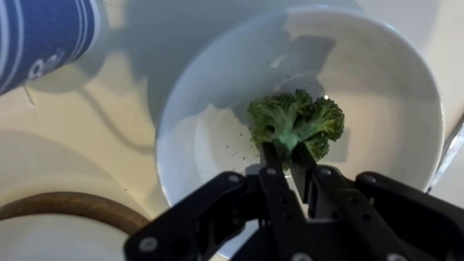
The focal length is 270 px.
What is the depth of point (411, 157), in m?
0.185
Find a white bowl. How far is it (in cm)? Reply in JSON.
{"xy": [391, 105], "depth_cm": 18.4}
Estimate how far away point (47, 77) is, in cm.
19.1
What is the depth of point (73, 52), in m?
0.149
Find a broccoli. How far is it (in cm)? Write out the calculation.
Position in the image: (297, 121)
Edges: (252, 140), (343, 113)
Apparent span = √((343 - 252)² + (140 - 113)²) = 95 px
Actual span ≈ 6.4 cm
Distance from the camera = focal length · actual span / apparent span = 270 · 6.4 / 95 = 18.2 cm
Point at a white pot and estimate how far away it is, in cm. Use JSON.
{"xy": [62, 239], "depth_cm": 17.7}
